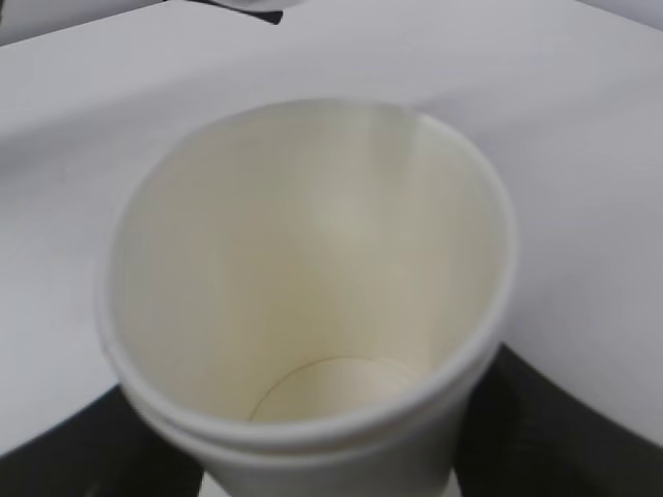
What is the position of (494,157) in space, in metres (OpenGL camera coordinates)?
(0.093, 0.042, -0.295)

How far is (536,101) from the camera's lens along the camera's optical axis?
1.097 ft

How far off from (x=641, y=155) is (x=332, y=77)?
0.747ft

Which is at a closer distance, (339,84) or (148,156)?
(148,156)

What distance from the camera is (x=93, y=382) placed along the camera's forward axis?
214 mm

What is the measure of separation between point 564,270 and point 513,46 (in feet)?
0.798

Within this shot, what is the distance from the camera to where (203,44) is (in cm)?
50.5

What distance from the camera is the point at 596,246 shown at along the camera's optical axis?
0.764 ft

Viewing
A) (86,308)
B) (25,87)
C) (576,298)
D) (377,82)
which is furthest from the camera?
(25,87)

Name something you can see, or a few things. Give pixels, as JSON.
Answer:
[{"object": "cup", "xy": [310, 311]}]

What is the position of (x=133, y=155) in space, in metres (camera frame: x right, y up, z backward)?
(-0.140, 0.052, -0.356)

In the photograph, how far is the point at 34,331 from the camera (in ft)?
0.792

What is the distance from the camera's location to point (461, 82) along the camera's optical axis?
36.9 centimetres

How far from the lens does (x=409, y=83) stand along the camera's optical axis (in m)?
0.381

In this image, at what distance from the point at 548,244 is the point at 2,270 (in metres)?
0.284

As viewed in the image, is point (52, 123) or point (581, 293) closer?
point (581, 293)

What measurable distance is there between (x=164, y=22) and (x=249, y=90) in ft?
0.777

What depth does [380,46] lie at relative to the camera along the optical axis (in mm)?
440
